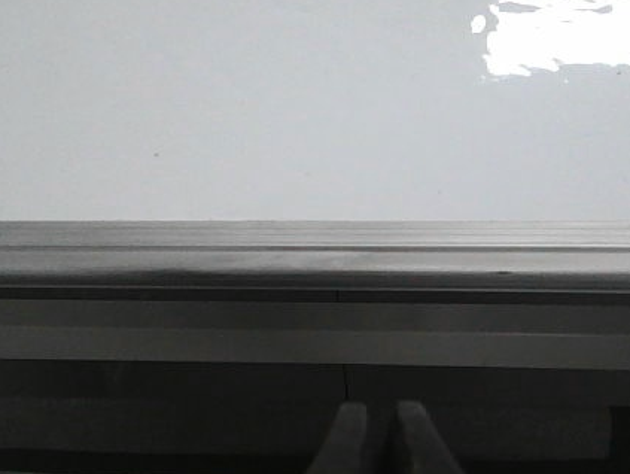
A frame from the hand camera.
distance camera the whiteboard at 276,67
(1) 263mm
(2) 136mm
(1)
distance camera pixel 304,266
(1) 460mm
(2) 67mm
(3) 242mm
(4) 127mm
(3)
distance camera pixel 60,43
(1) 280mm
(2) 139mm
(1)
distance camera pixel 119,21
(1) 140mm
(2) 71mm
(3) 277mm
(3)
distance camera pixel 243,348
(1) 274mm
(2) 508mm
(1)
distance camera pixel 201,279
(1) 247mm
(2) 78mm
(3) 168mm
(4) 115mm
(1)
